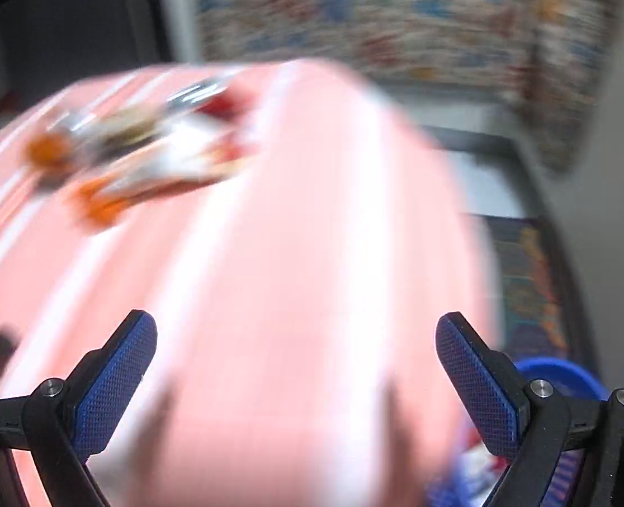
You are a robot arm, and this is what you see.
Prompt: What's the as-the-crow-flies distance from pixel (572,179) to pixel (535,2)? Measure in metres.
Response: 0.467m

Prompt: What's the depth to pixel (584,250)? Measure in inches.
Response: 23.4in

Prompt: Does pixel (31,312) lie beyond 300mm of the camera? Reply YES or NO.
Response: NO

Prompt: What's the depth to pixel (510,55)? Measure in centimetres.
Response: 73.2cm

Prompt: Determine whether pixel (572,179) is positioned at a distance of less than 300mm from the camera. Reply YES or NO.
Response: NO

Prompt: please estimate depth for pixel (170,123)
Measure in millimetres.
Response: 250mm

